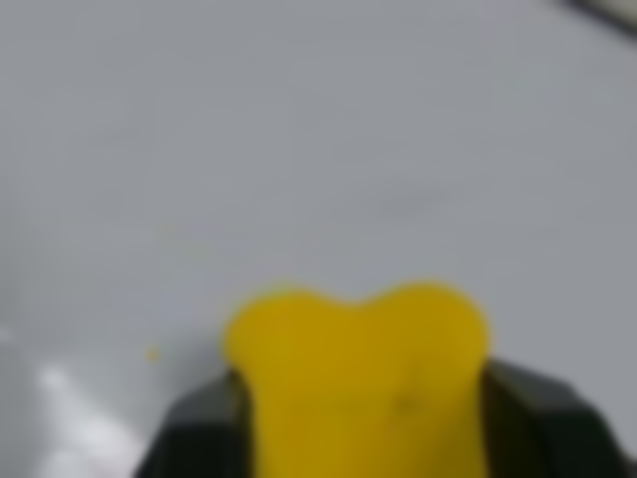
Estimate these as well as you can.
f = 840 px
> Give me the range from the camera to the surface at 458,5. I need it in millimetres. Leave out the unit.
174
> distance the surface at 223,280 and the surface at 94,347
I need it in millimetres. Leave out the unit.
23
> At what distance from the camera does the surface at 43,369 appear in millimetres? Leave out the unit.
122
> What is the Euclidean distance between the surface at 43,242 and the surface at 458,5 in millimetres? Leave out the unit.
95
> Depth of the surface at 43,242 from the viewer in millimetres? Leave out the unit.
133
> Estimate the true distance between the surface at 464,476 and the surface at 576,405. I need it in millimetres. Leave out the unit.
17
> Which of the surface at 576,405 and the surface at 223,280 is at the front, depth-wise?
surface at 576,405
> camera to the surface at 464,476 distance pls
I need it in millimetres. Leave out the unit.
93
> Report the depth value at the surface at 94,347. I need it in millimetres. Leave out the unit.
124
